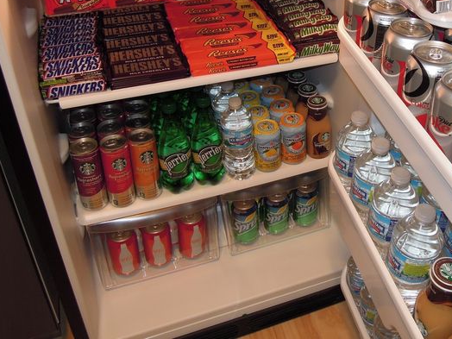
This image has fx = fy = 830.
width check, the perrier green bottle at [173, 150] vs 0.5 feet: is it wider No
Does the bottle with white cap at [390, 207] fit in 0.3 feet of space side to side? Yes
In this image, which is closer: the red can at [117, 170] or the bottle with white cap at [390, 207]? Out of the red can at [117, 170] and the bottle with white cap at [390, 207], closest to the camera is the bottle with white cap.
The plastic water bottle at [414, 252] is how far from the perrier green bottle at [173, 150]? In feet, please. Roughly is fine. The direct distance between the perrier green bottle at [173, 150] and the plastic water bottle at [414, 252] works out to 2 feet.
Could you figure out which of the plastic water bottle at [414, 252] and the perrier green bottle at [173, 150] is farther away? Between the plastic water bottle at [414, 252] and the perrier green bottle at [173, 150], the one lying at greater depth is the perrier green bottle.
